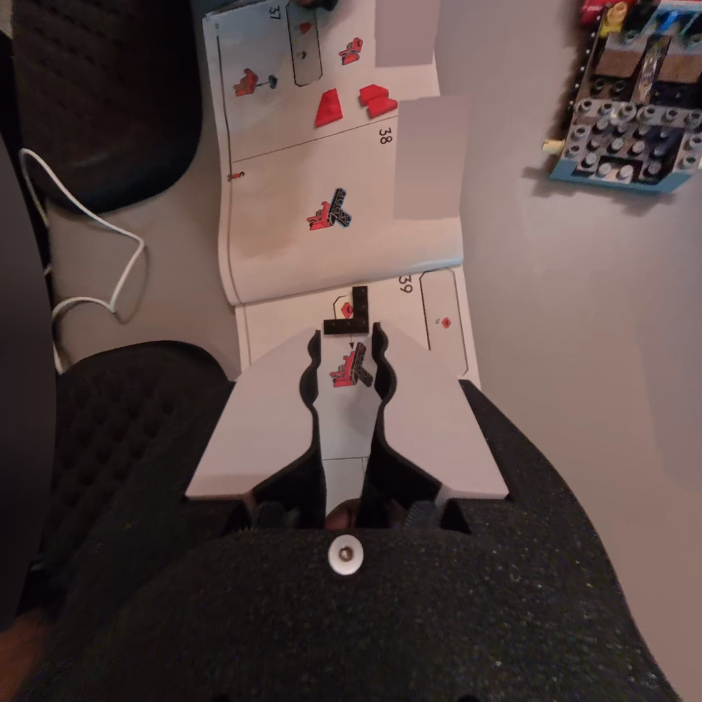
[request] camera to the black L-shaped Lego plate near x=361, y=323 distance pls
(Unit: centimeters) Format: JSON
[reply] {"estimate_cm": 15.4}
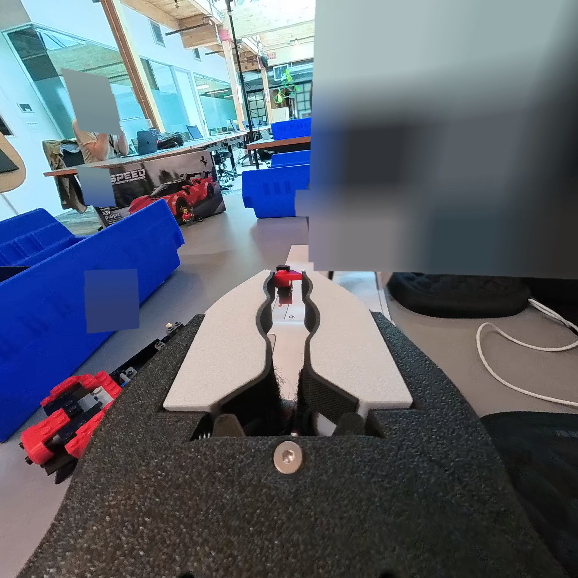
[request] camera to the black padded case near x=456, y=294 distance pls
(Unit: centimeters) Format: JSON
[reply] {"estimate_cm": 23.1}
